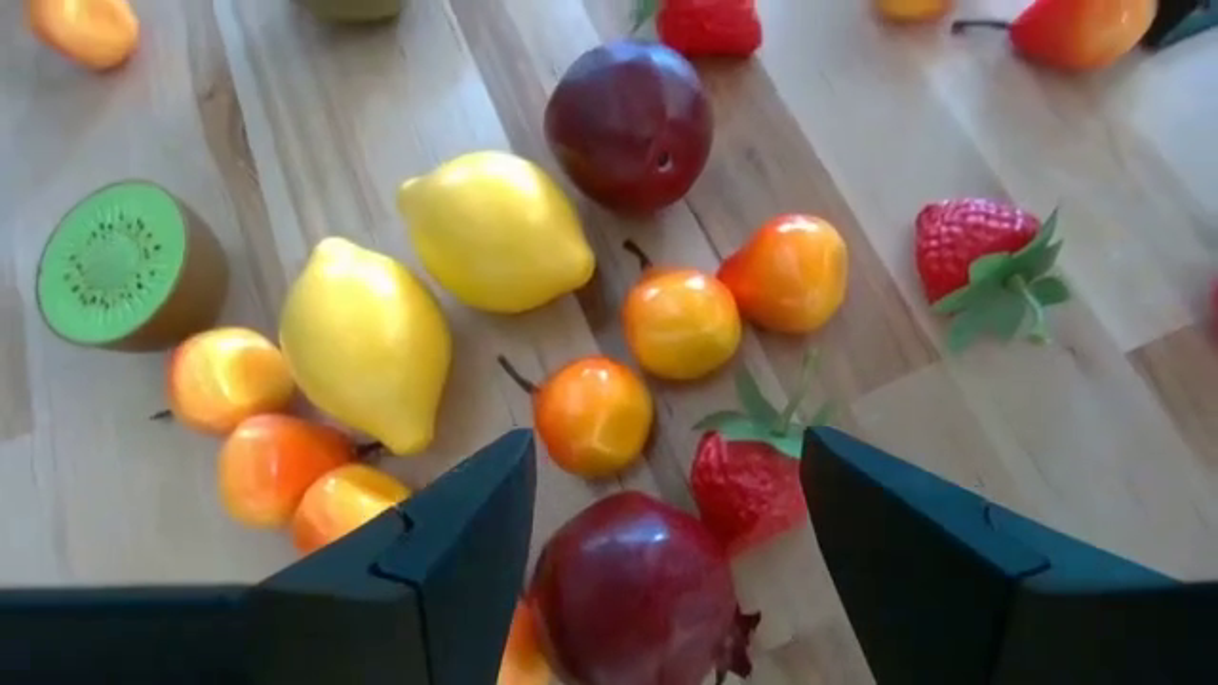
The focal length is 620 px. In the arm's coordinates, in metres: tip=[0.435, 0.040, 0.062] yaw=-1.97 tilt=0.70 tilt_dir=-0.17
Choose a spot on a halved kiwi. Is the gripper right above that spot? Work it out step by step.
Halved kiwi: pixel (117, 265)
Spot straight below the gripper: (699, 474)
Offset right in the picture ~ -0.164 m
Offset up in the picture ~ 0.060 m
Picture right, in the arm's axes = (cos(yaw), sin(yaw)) = (cos(-1.97), sin(-1.97)) = (-0.389, -0.921)
Picture up, in the arm's axes = (-sin(yaw), cos(yaw)) = (0.921, -0.389)
Move = offset right * picture right + offset up * picture up = -0.164 * (-0.389, -0.921) + 0.060 * (0.921, -0.389) = (0.119, 0.128) m
New position = tip + move = (0.435, 0.040) + (0.119, 0.128) = (0.554, 0.168) m
Length of the move = sqrt(0.119**2 + 0.128**2) = 0.175 m
Lined up (within 0.02 m)? 0.175 >= 0.02, so no
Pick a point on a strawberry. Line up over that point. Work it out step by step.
Strawberry: pixel (748, 482)
Spot straight below the gripper: (699, 474)
Offset right in the picture ~ 0.011 m
Offset up in the picture ~ -0.003 m
Picture right, in the arm's axes = (cos(yaw), sin(yaw)) = (cos(-1.97), sin(-1.97)) = (-0.389, -0.921)
Picture up, in the arm's axes = (-sin(yaw), cos(yaw)) = (0.921, -0.389)
Move = offset right * picture right + offset up * picture up = 0.011 * (-0.389, -0.921) + (-0.003) * (0.921, -0.389) = (-0.007, -0.009) m
New position = tip + move = (0.435, 0.040) + (-0.007, -0.009) = (0.428, 0.031) m
Length of the move = sqrt((-0.007)**2 + (-0.009)**2) = 0.011 m
Lined up before moving (within 0.02 m)? 0.011 < 0.02, so yes
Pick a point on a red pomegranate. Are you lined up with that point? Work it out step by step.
Red pomegranate: pixel (634, 598)
Spot straight below the gripper: (699, 474)
Offset right in the picture ~ -0.013 m
Offset up in the picture ~ -0.027 m
Picture right, in the arm's axes = (cos(yaw), sin(yaw)) = (cos(-1.97), sin(-1.97)) = (-0.389, -0.921)
Picture up, in the arm's axes = (-sin(yaw), cos(yaw)) = (0.921, -0.389)
Move = offset right * picture right + offset up * picture up = -0.013 * (-0.389, -0.921) + (-0.027) * (0.921, -0.389) = (-0.020, 0.022) m
New position = tip + move = (0.435, 0.040) + (-0.020, 0.022) = (0.415, 0.062) m
Length of the move = sqrt((-0.020)**2 + 0.022**2) = 0.030 m
Lined up (within 0.02 m)? 0.030 >= 0.02, so no
